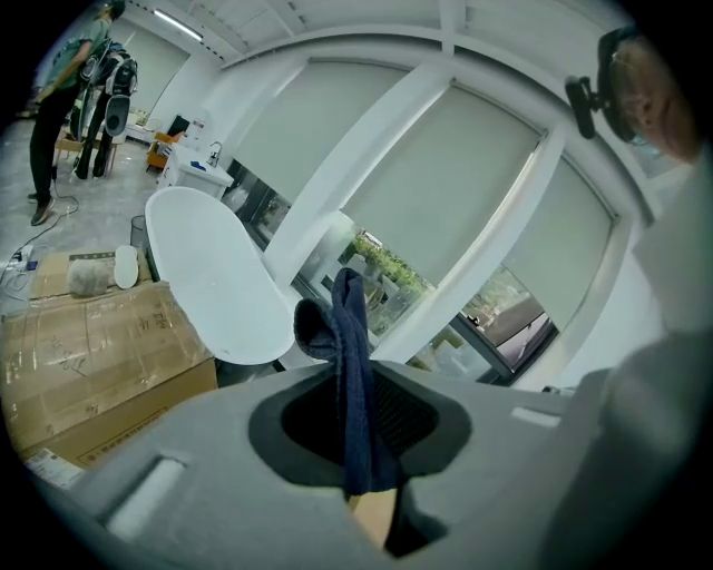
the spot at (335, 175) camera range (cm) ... 89.1
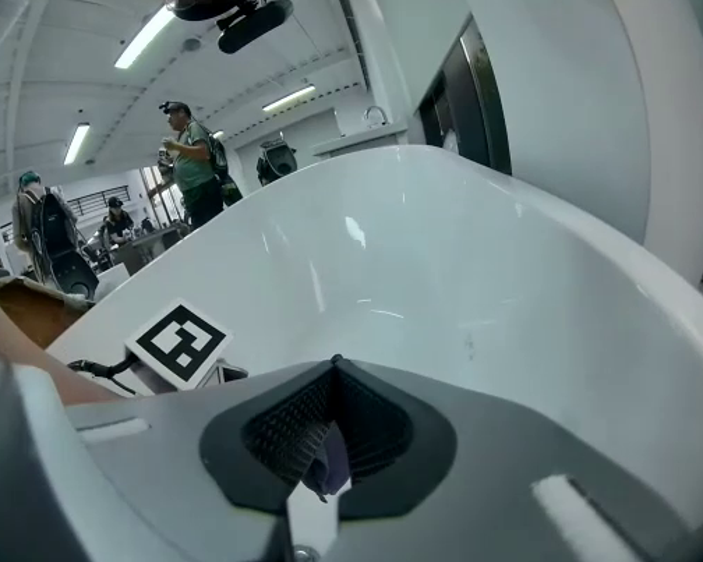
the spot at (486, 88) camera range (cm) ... 62.9
